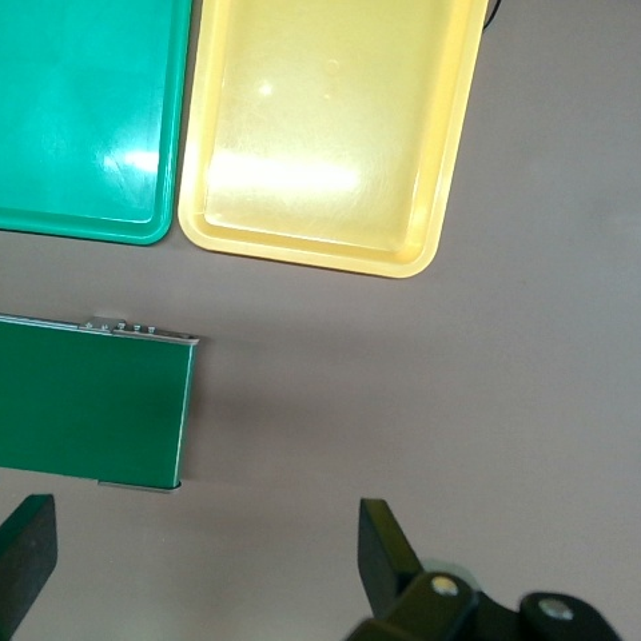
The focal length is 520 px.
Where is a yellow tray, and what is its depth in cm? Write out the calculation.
Position in the image: (327, 112)
Edges: (191, 106), (459, 141)
Apparent size = sqrt((459 - 191)^2 + (141 - 106)^2) = 270 px
True size: about 26.6 cm
Distance = focal length * true size / apparent size = 520 * 26.6 / 270 = 51.2 cm
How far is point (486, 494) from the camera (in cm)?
60.0
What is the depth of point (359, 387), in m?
0.57
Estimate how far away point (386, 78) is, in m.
0.52
